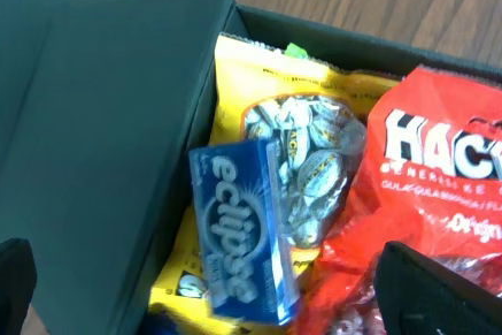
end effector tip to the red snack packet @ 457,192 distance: 11.3cm
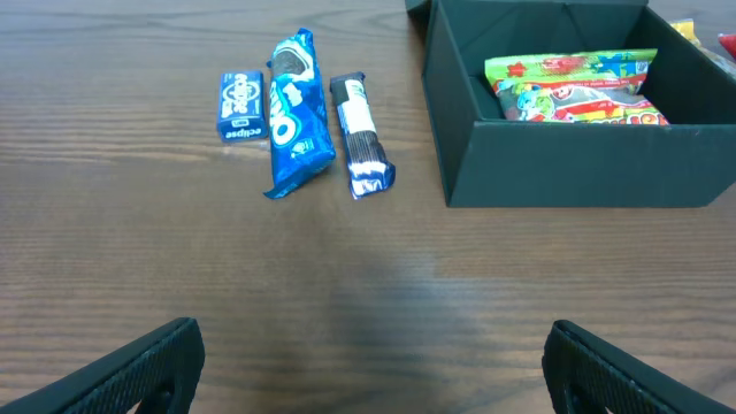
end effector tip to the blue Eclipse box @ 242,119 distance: 25.6cm
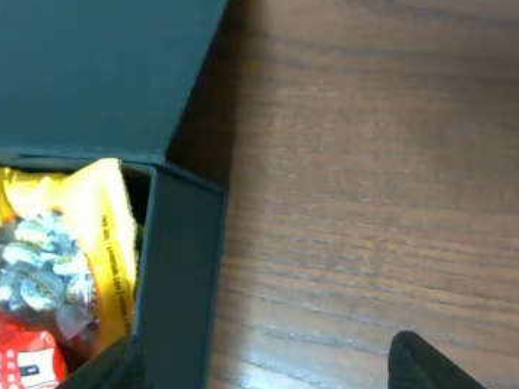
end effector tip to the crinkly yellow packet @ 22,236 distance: 18.9cm
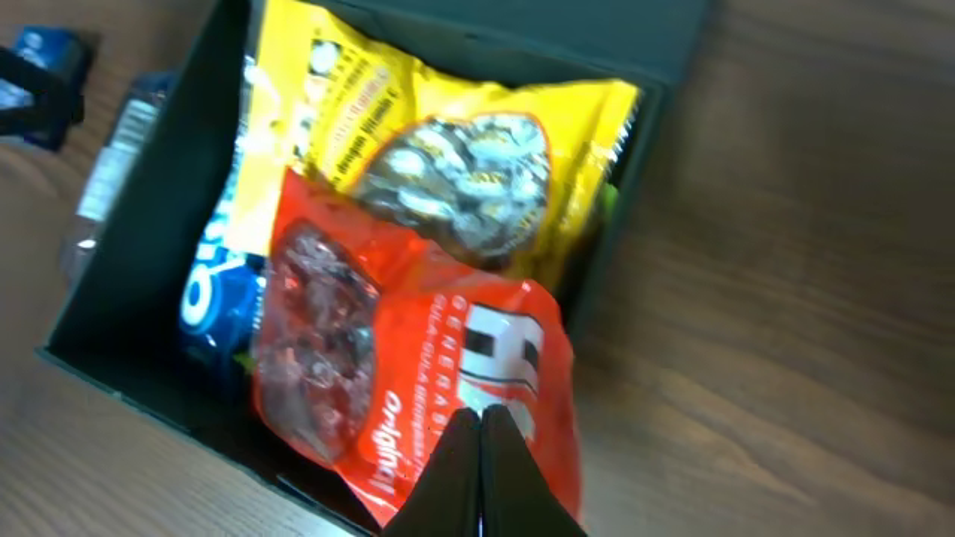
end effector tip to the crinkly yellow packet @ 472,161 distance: 12.8cm
